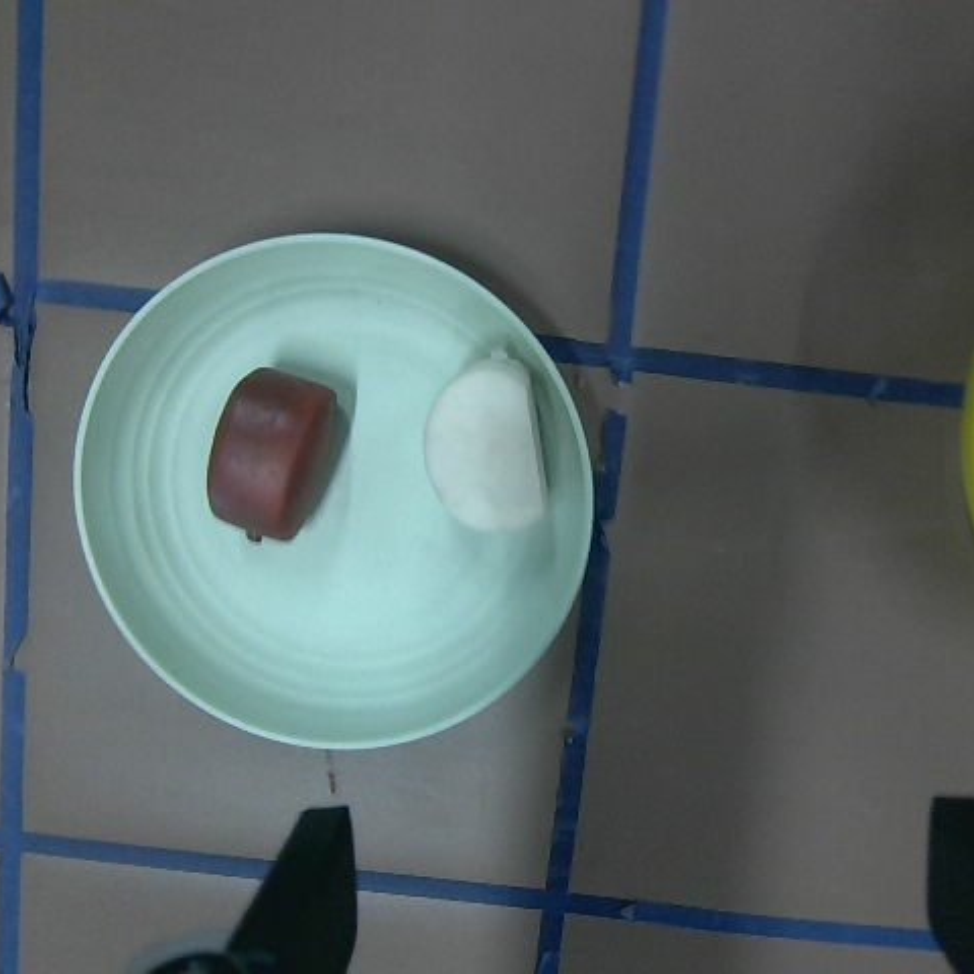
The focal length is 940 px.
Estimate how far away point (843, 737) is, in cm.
40.8
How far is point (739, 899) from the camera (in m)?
0.42
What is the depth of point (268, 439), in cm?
34.6
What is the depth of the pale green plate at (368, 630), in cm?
36.3
